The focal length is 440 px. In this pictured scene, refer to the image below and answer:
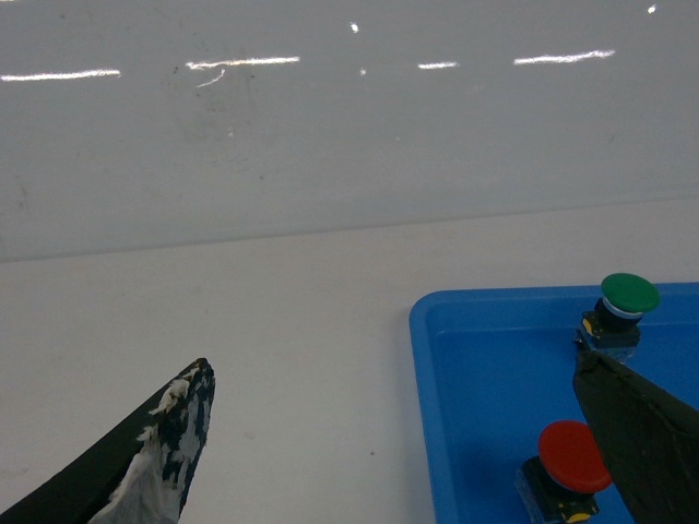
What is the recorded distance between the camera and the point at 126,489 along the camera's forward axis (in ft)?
0.224

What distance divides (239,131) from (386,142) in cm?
16.0

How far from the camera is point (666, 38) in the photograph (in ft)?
1.563

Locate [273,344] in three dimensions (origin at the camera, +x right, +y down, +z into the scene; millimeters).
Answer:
(-76, 60, 390)

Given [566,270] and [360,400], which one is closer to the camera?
[360,400]

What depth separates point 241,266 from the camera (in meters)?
0.473

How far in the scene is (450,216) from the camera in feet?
1.781

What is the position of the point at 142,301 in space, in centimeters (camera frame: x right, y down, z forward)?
(-21.5, 2.5, 43.7)

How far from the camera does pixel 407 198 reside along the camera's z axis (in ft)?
1.732

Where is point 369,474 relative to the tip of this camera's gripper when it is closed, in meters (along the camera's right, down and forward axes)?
(-0.002, 0.113, 0.201)

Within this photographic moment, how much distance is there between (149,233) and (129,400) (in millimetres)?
228

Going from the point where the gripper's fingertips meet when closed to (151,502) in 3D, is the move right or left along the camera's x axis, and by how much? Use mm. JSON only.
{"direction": "left", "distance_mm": 44}

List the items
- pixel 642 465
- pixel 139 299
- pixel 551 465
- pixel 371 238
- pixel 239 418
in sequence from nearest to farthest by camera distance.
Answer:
pixel 642 465, pixel 551 465, pixel 239 418, pixel 139 299, pixel 371 238

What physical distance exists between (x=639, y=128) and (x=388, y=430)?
465mm

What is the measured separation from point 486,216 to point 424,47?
0.205 meters

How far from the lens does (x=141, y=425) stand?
76 mm

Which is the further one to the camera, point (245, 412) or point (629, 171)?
point (629, 171)

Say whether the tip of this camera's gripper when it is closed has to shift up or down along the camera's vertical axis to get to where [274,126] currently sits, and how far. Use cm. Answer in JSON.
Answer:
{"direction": "up", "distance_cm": 18.5}

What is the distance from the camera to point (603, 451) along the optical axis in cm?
9.6

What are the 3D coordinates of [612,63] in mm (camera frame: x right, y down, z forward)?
(276, -234, 482)

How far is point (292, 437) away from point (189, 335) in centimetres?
14.5

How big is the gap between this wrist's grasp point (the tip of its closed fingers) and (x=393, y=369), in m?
0.270

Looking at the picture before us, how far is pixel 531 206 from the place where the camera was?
54.8 centimetres

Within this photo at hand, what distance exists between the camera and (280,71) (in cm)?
45.2

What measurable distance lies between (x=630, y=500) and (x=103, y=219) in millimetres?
548

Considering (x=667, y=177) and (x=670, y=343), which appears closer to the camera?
(x=670, y=343)

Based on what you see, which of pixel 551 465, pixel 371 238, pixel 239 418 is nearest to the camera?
pixel 551 465
